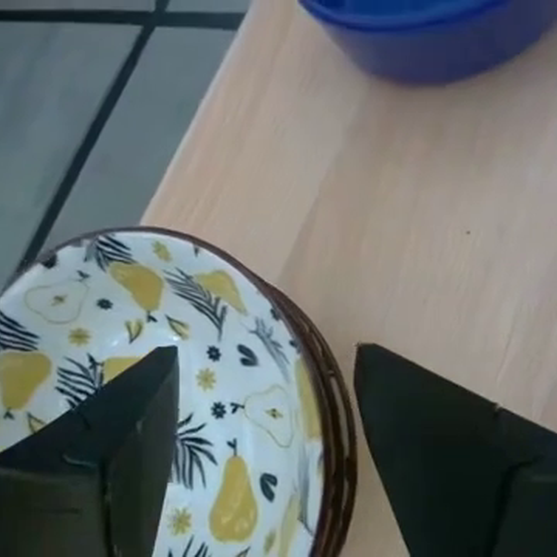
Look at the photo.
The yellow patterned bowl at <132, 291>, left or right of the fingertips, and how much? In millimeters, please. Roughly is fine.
Left by 42mm.
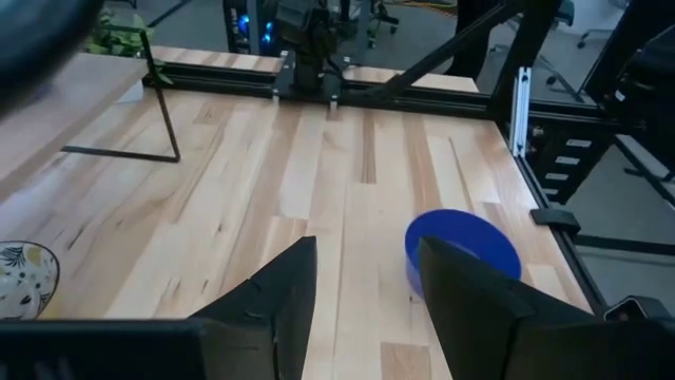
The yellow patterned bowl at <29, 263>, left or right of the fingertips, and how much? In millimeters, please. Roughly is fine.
Left by 302mm.
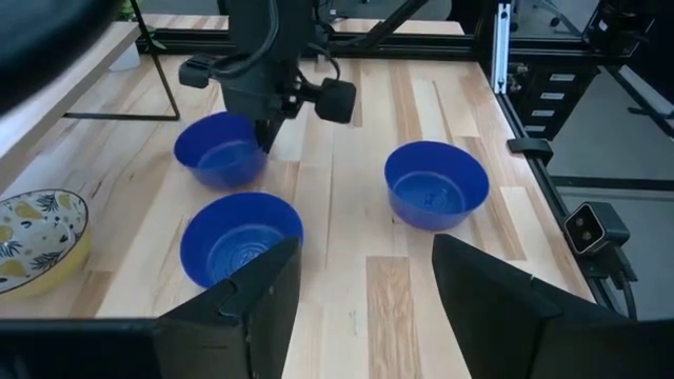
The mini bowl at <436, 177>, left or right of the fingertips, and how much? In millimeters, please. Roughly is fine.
Right by 119mm.
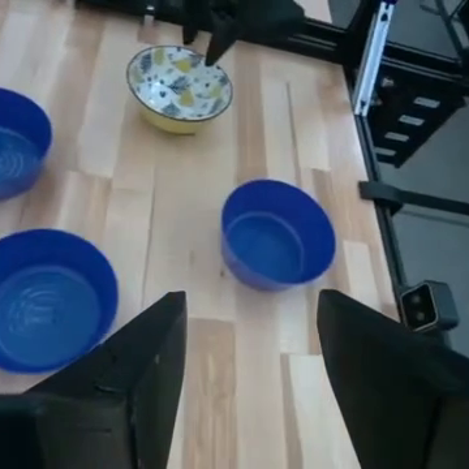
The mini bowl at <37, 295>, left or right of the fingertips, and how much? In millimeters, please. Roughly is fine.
Left by 169mm.
